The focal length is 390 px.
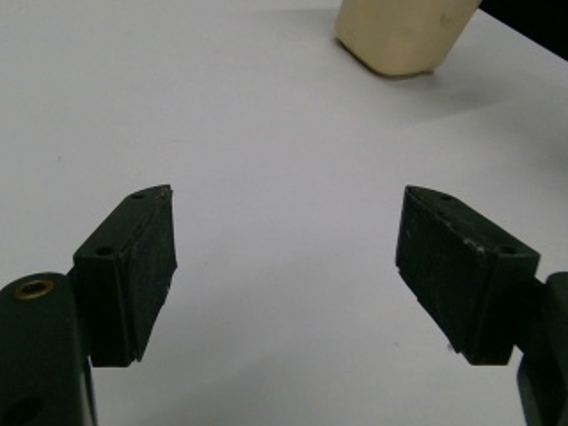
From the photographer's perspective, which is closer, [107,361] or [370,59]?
[107,361]

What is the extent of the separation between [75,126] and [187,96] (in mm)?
72

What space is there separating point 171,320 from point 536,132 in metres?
0.335

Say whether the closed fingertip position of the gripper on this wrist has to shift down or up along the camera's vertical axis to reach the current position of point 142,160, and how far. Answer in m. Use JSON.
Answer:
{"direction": "up", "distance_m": 0.029}

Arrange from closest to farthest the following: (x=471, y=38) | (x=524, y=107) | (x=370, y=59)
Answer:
(x=370, y=59)
(x=524, y=107)
(x=471, y=38)

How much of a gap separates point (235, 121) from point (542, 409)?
20.7cm

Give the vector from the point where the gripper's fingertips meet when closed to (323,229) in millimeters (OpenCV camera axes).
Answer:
(16, 7, 87)

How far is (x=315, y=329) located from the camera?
0.529 feet

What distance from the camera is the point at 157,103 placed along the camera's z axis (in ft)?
0.758

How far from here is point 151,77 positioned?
0.248 metres

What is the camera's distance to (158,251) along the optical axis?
89mm

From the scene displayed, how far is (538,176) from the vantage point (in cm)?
28.7

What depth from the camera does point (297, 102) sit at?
271 mm

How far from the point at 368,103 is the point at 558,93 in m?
0.241

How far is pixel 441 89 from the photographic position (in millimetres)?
342

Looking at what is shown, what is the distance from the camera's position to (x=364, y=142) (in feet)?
0.852

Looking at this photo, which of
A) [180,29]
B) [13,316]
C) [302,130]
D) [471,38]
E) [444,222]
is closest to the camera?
[13,316]

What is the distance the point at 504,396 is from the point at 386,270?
0.069 m

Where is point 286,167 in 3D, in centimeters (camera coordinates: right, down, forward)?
(0.1, -2.6, 22.3)

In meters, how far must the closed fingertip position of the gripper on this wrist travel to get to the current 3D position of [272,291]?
0.065

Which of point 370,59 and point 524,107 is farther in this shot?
point 524,107

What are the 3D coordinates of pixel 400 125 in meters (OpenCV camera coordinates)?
(0.084, -0.064, 0.285)

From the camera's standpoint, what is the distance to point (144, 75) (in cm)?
24.7

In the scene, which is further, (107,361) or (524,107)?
(524,107)

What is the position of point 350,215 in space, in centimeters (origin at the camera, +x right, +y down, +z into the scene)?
(3.6, 0.1, 21.1)

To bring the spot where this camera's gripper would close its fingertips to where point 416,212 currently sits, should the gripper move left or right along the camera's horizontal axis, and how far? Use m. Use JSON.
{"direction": "right", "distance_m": 0.030}

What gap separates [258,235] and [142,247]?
0.108 m
